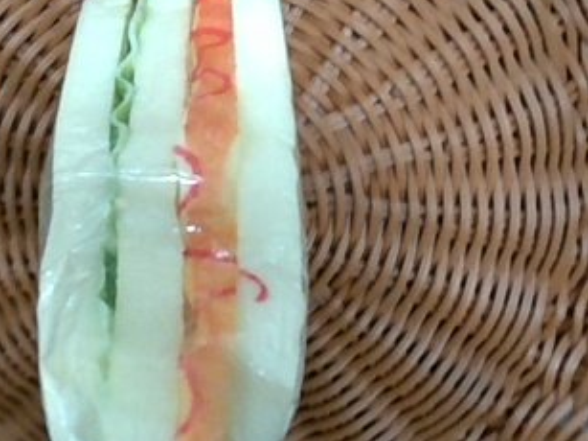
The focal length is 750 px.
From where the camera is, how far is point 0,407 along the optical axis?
0.730 feet

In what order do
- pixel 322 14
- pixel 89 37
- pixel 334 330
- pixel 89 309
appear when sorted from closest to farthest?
pixel 89 309 → pixel 89 37 → pixel 322 14 → pixel 334 330

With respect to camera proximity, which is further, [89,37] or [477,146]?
[477,146]

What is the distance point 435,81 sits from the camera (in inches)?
8.13

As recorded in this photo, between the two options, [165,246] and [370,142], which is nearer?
[165,246]

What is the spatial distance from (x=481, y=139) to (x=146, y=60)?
102 millimetres

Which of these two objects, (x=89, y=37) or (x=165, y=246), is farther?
(x=89, y=37)

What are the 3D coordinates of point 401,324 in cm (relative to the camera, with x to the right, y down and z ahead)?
(3.1, 3.0, 22.2)

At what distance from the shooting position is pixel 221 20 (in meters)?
0.159

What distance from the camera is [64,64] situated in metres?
0.201

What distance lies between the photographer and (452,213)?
215 millimetres

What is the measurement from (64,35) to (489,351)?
153 mm

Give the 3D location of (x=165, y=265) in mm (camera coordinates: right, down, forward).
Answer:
(-24, 8, 135)

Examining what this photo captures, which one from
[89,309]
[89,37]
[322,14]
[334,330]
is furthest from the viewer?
[334,330]

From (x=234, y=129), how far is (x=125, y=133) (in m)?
0.022

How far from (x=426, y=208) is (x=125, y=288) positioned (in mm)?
107

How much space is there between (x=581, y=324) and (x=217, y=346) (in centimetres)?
13.5

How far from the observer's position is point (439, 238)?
0.216 meters

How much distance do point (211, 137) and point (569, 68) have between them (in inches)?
4.61

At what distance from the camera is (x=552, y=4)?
0.687ft

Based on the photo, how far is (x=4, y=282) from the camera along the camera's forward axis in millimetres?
213

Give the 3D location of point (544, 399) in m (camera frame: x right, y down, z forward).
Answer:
(0.073, 0.053, 0.227)

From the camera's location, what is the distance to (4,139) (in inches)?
8.03
